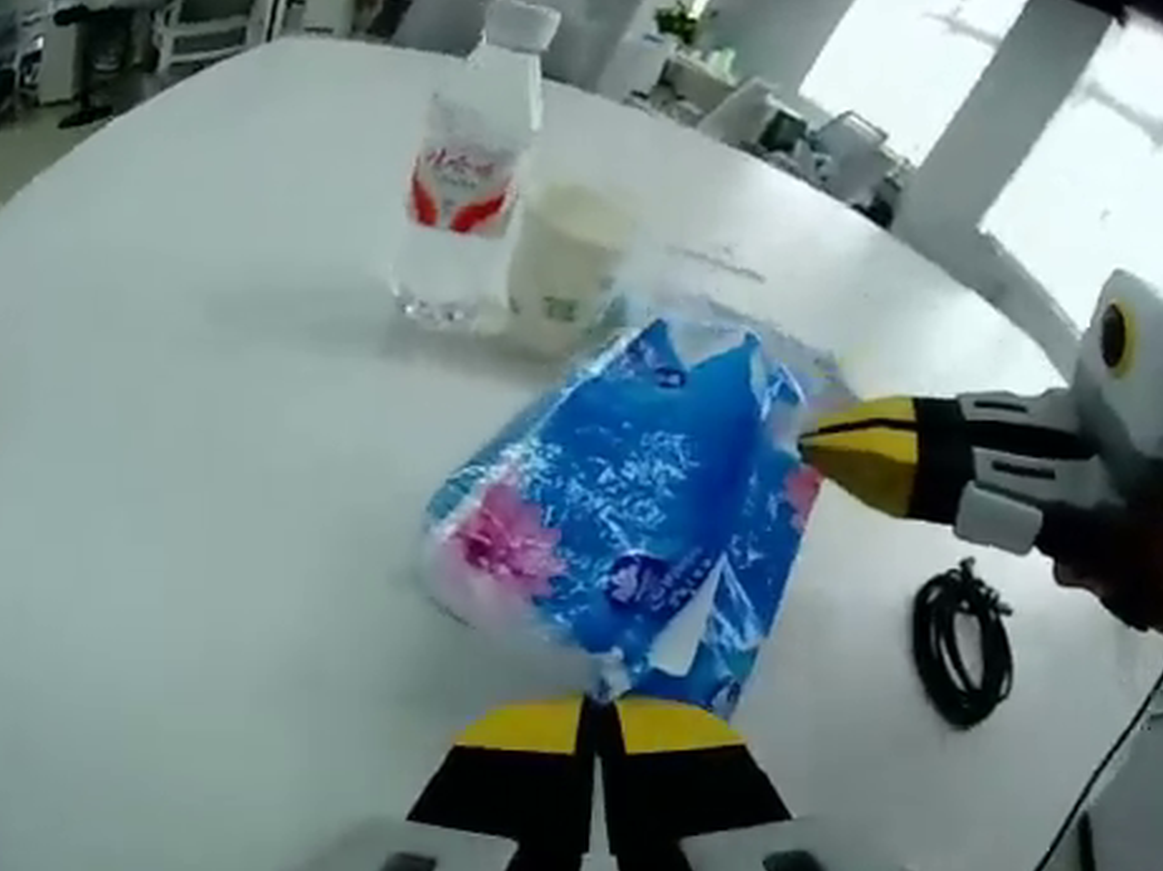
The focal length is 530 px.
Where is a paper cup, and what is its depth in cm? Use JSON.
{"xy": [577, 232], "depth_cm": 24.9}
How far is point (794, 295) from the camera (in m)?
0.437
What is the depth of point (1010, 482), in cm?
15.1
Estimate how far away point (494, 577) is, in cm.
12.0
